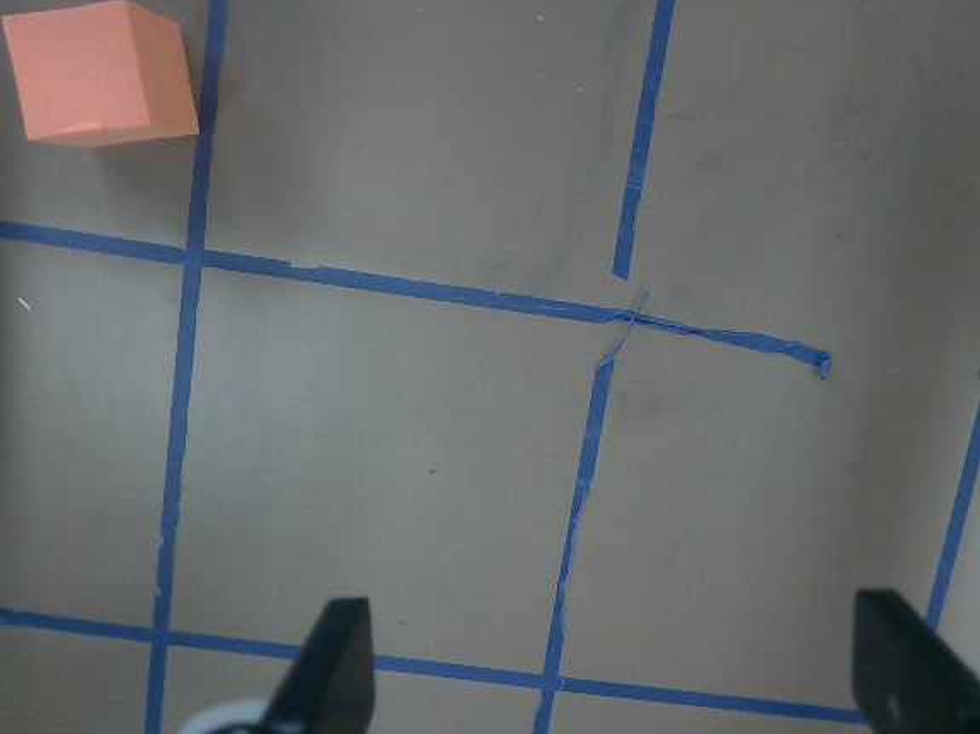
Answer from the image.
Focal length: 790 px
| TCP to the orange block along tool axis | 23.4 centimetres |
